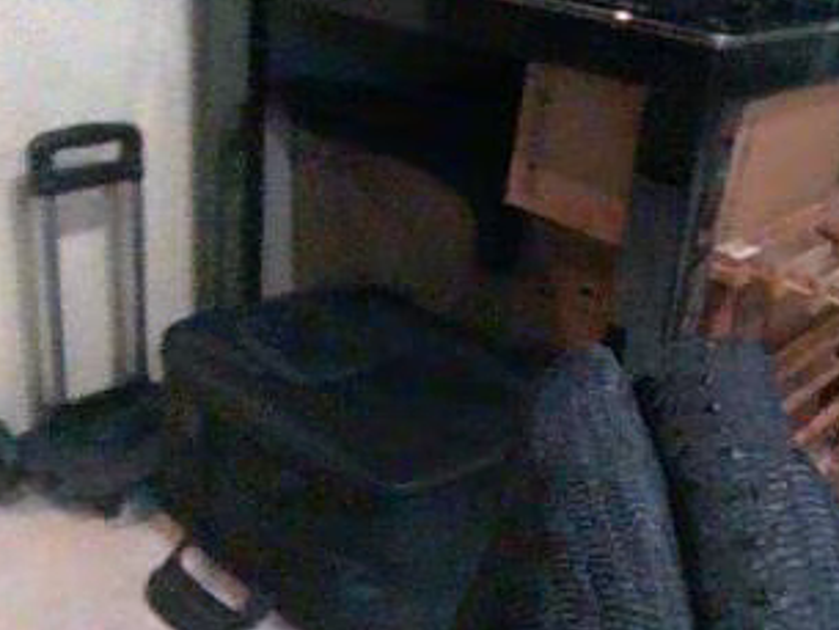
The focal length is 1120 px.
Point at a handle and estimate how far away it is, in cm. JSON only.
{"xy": [53, 177], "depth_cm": 123.1}
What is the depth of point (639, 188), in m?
1.085
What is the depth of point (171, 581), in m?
1.142
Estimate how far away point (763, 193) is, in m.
1.242
